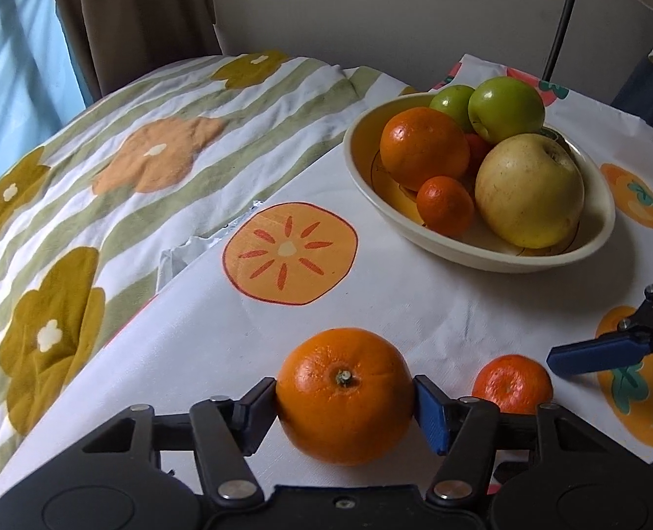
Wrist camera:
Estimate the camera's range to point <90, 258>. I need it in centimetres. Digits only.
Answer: 49.6
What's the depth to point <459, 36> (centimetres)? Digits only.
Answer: 73.1
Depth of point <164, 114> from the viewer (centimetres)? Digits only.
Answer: 76.5
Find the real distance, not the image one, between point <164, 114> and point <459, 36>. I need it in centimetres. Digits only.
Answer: 73.2
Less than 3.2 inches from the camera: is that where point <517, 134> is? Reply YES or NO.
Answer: NO
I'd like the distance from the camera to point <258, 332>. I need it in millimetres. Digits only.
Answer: 194
